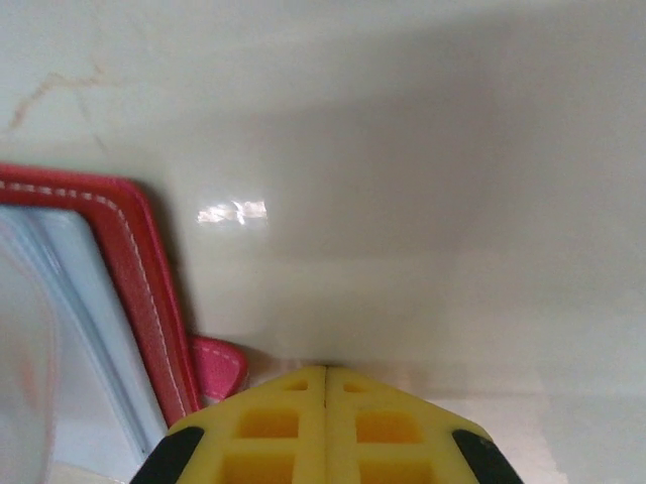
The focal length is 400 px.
Need depth of the point at (367, 259) from the camera.
70 mm, roughly.
Estimate the camera's range to the point at (152, 202).
Looks like 70 mm.
How far is the point at (412, 227) from where the picture was taken?
The point at (412, 227) sits about 65 mm away.
